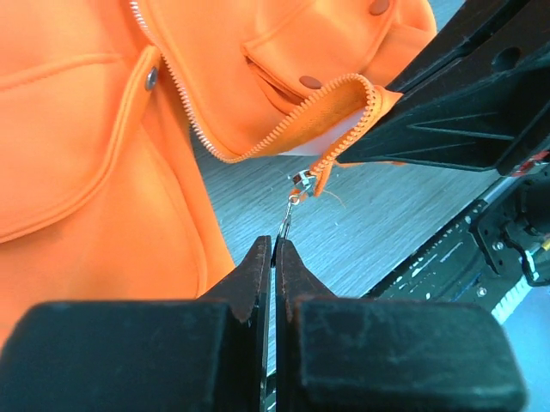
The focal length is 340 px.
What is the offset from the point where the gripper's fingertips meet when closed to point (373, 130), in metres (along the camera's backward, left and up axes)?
(-0.005, -0.047, 0.052)

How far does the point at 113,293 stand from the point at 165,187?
0.234ft

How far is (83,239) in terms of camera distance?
171 mm

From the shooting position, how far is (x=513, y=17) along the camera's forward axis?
121 millimetres

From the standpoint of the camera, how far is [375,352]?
0.102 feet

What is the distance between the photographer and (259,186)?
0.276 metres

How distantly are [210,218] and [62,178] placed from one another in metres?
0.098

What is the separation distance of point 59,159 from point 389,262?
27.9 centimetres

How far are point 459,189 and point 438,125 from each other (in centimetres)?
25.2

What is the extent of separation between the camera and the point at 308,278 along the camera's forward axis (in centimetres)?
9.6

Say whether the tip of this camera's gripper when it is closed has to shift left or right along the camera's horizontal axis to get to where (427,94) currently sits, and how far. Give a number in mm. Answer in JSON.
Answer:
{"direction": "right", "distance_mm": 67}

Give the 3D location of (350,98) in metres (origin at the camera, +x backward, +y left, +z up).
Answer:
(-0.154, -0.034, 0.050)

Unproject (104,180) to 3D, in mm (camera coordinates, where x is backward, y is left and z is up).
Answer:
(-171, 87, 14)

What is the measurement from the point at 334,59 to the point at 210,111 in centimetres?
11.1

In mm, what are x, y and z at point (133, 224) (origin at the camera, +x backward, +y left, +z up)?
(-208, 88, -11)

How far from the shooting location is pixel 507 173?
0.539 ft

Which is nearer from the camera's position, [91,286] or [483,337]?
[483,337]

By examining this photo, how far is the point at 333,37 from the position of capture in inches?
10.30

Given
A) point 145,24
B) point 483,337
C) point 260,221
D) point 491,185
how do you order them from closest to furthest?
point 483,337, point 145,24, point 260,221, point 491,185

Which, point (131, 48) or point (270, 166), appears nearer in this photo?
point (131, 48)

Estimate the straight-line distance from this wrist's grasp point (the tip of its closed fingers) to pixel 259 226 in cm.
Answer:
12.4

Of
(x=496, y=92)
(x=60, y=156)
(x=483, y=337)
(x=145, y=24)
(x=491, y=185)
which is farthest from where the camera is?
(x=491, y=185)

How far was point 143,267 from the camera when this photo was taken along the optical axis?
21.3 centimetres

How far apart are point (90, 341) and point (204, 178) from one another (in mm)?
233

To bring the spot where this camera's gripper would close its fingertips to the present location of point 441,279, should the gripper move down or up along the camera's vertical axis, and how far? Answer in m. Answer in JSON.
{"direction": "down", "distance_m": 0.058}

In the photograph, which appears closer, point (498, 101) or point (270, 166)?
point (498, 101)

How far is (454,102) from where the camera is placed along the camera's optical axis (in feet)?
0.478
